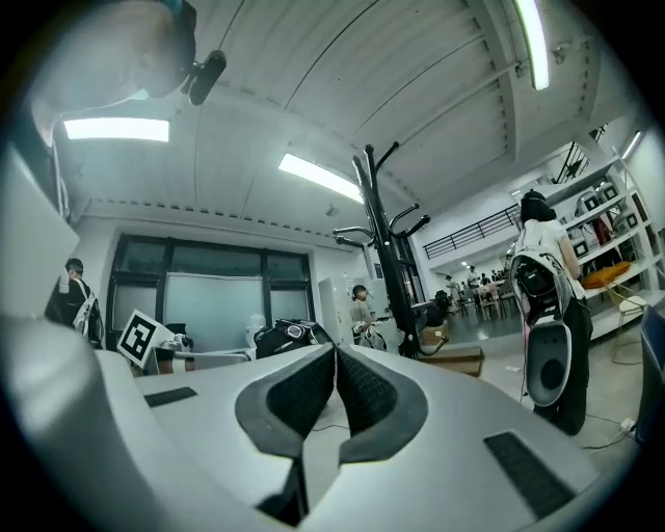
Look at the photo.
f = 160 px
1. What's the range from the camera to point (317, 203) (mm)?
It's roughly 2347 mm from the lens.
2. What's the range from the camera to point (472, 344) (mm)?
It's roughly 1975 mm from the lens.
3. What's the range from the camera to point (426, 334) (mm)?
It's roughly 2627 mm from the lens.
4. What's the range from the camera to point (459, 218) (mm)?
It's roughly 4771 mm from the lens.
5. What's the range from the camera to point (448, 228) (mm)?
It's roughly 5108 mm from the lens.
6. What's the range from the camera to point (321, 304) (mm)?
It's roughly 2916 mm from the lens.
